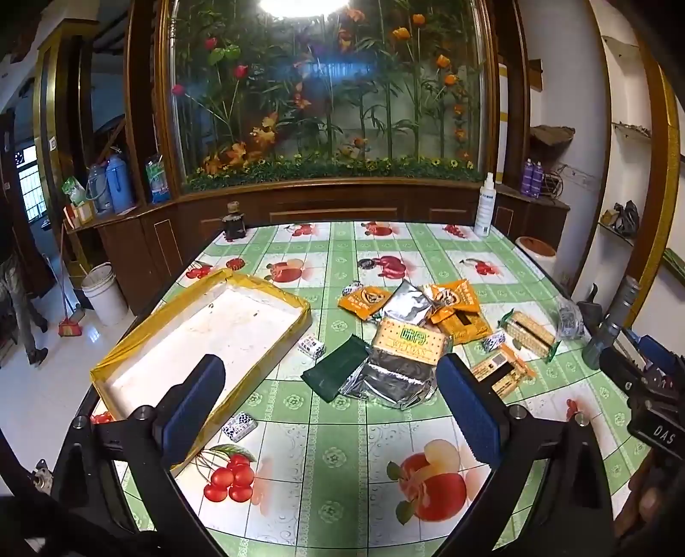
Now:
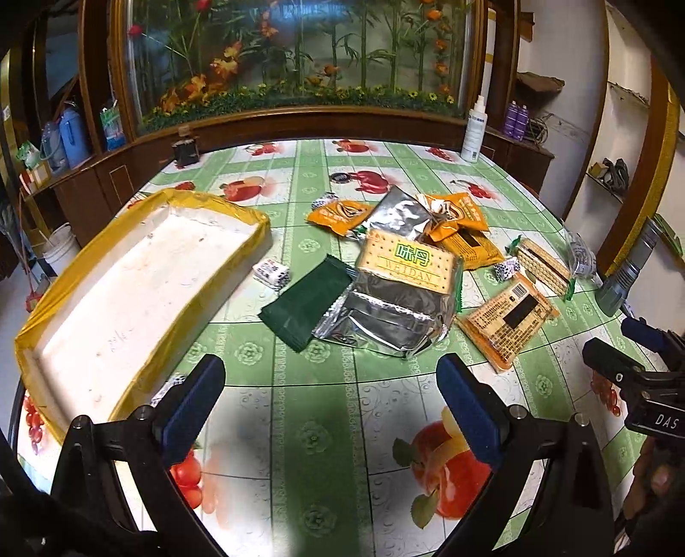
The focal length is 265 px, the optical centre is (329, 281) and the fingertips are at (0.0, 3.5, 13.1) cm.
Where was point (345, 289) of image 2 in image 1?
[363, 361]
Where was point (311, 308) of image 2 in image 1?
[338, 373]
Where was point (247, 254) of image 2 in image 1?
[294, 332]
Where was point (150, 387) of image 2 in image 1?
[218, 420]
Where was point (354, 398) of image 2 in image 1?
[364, 434]
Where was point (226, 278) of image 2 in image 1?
[278, 349]
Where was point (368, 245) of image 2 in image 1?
[381, 329]
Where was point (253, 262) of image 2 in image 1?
[297, 338]
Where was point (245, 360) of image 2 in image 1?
[291, 406]
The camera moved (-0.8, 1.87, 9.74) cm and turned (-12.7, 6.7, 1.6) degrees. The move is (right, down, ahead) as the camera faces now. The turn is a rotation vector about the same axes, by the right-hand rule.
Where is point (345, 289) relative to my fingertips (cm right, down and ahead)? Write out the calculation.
In image 1: (363, 361)
Lens distortion: too large to triangulate
Depth by eye ≈ 21.2 cm
Right of the camera = (x − centre x) × depth / focal length = (345 − 329) × 21.2 / 265 = 1.3 cm
Down from the camera = (y − centre y) × depth / focal length = (289 − 281) × 21.2 / 265 = 0.6 cm
Offset = (right, down, depth) − fingertips = (1.3, 0.6, 21.2) − (0.0, 3.5, 13.1) = (1.3, -2.9, 8.1) cm
Is that point where the fingertips would close? no
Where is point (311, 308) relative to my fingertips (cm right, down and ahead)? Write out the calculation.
In image 1: (338, 373)
Lens distortion: small
Without the rotation = (338, 373) rotated by (12.7, -6.7, -1.6) degrees = (309, 311)
Parallax in y = 311 − 308 = 3 px, too small to triangulate
Depth by eye ≈ 21.6 cm
Right of the camera = (x − centre x) × depth / focal length = (311 − 329) × 21.6 / 265 = -1.5 cm
Down from the camera = (y − centre y) × depth / focal length = (308 − 281) × 21.6 / 265 = 2.2 cm
Offset = (right, down, depth) − fingertips = (-1.5, 2.2, 21.6) − (0.0, 3.5, 13.1) = (-1.5, -1.3, 8.5) cm
Is that point where the fingertips would close? no
